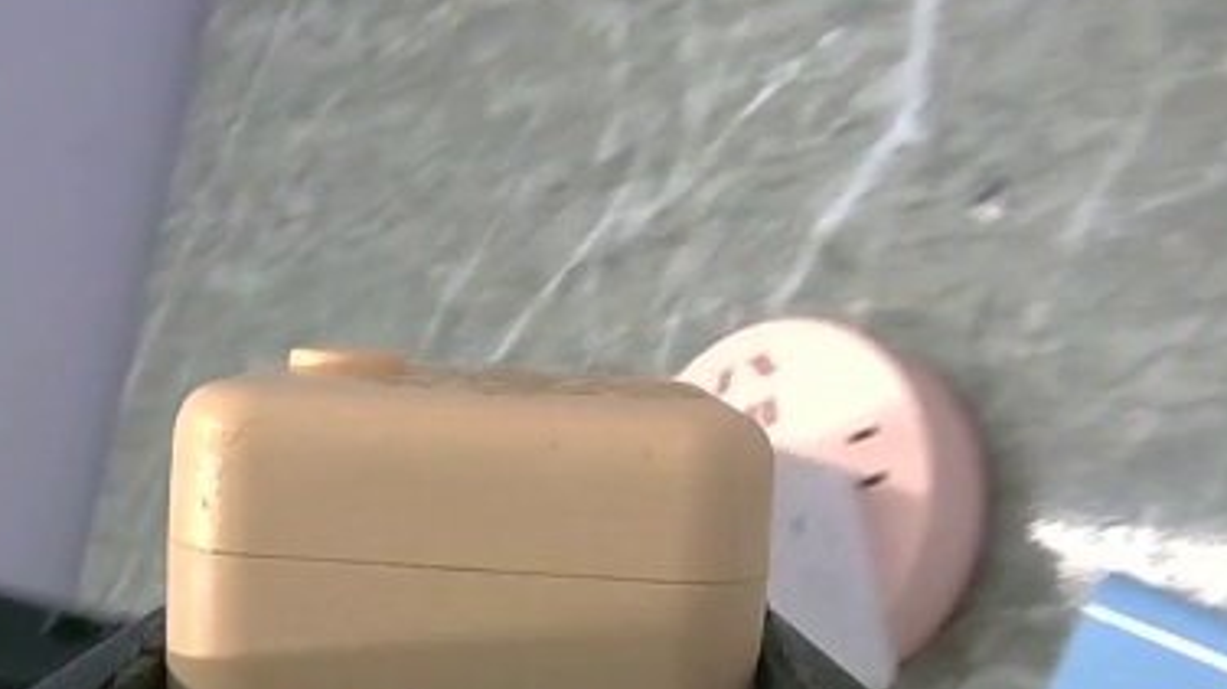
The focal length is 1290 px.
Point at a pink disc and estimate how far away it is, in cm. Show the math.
Pixel: (833, 400)
Edge pixels: (769, 321), (970, 579)
Apparent size = √((970 - 769)² + (579 - 321)²) = 327 px
Actual size ≈ 8.8 cm
Depth = focal length · actual size / apparent size = 1290 · 8.8 / 327 = 34.7 cm
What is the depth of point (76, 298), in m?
0.75
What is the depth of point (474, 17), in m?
0.54
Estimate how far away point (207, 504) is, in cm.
11.6
